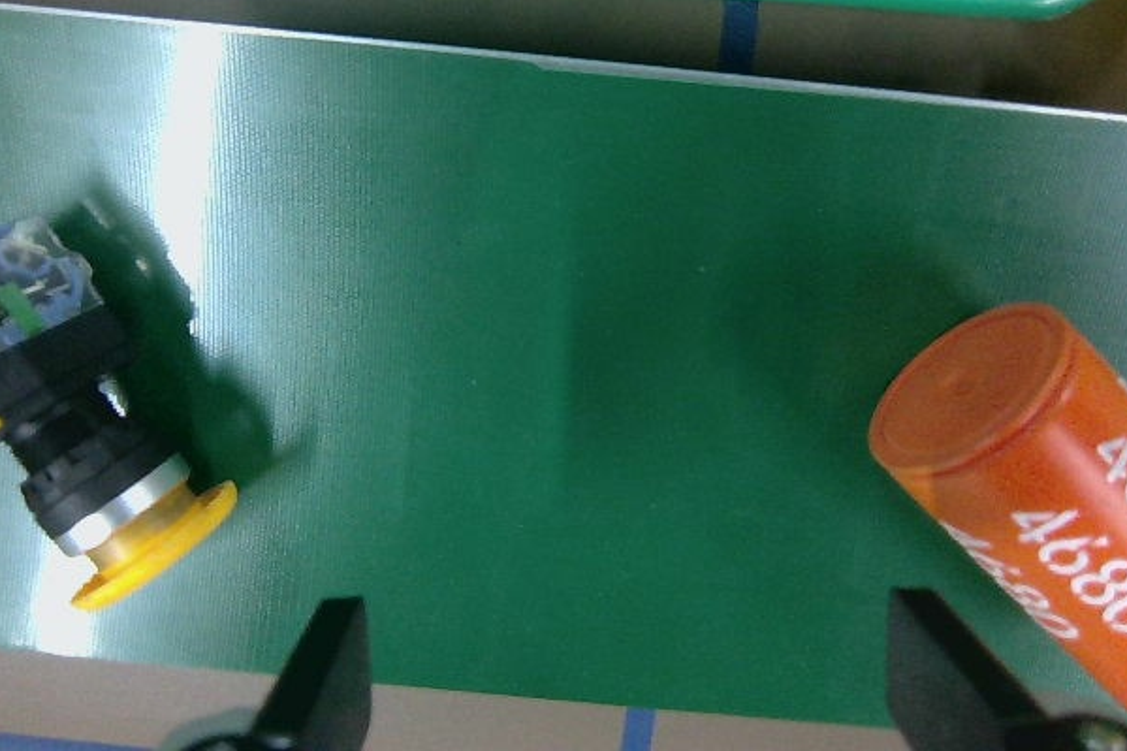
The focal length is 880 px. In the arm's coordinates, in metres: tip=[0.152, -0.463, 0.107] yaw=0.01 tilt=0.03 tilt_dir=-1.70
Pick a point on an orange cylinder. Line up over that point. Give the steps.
Orange cylinder: pixel (1011, 430)
Where the gripper would land: (608, 519)
Offset right in the image ~ 0.069 m
Offset up in the image ~ 0.033 m
Image right, in the arm's axes = (cos(yaw), sin(yaw)) = (cos(0.01), sin(0.01)) = (1.000, 0.010)
Image up, in the arm's axes = (-sin(yaw), cos(yaw)) = (-0.010, 1.000)
Move = offset right * image right + offset up * image up = 0.069 * (1.000, 0.010) + 0.033 * (-0.010, 1.000) = (0.069, 0.034) m
New position = tip + move = (0.152, -0.463) + (0.069, 0.034) = (0.221, -0.429) m
Distance to move = sqrt(0.069**2 + 0.034**2) = 0.077 m
Already lined up (within 0.02 m)? 0.077 >= 0.02, so no
